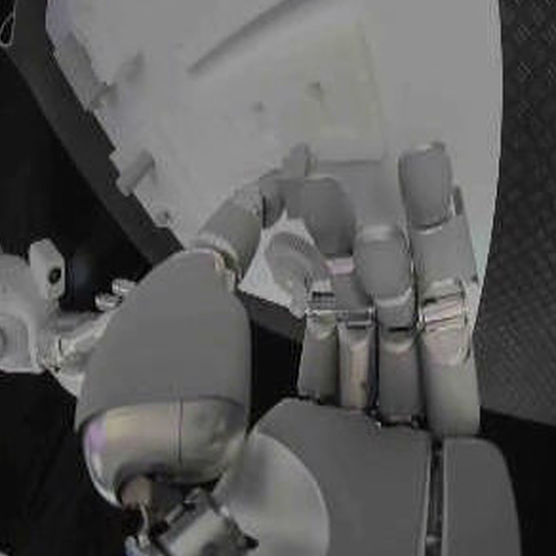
### Determine the additional camera distance of the spot at pixel (181,233) over the spot at pixel (513,225). Use centimetres. Roughly is fine. Leave out the unit.
22

### What's the z-distance of the spot at pixel (88,128) from the camera? Use centimetres. Roughly is fine. Leave out the unit.
31

### Distance between the spot at pixel (513,225) and the spot at pixel (280,153) please
Use centimetres. Roughly is fine. Leave out the unit.
13

### In the actual world, the spot at pixel (88,128) is how far from the spot at pixel (351,109)? Use centimetres. Roughly is fine. Leave out the unit.
40

### how far between the spot at pixel (385,80) and the spot at pixel (181,233)
Use centimetres. Roughly is fine. Leave out the unit.
28

### I need to know: is the spot at pixel (351,109) nearer the camera than the spot at pixel (280,153) is? Return a boolean.
True

### Is the spot at pixel (385,80) less than 4.8 cm away from where the picture was taken? Return a boolean.
False

### What distance separates the spot at pixel (174,63) from the camera? Use centimetres. Roughly is fine. Leave out the unit.
14

